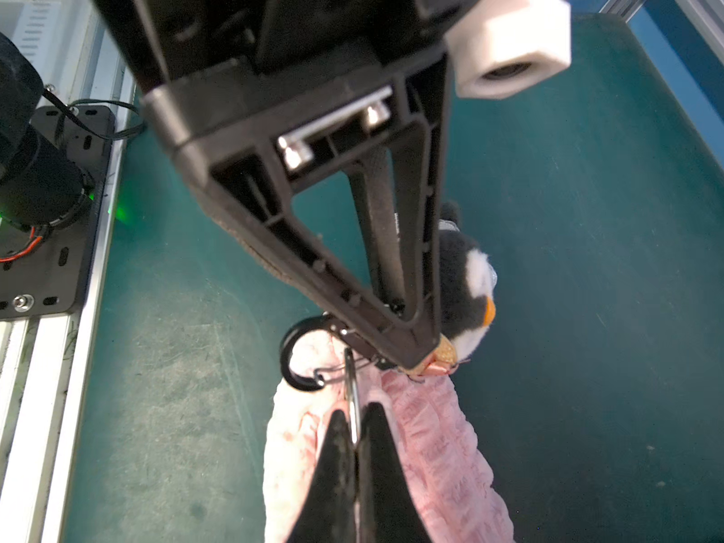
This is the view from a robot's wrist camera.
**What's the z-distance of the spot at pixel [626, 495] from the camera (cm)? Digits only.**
26.7

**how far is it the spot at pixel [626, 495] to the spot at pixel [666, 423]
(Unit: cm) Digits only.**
7.5

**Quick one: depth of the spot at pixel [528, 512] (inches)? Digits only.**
9.9

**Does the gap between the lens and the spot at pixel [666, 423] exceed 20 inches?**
no

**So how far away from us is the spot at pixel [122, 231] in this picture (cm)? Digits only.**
26.6

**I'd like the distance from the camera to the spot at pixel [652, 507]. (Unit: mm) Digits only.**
267

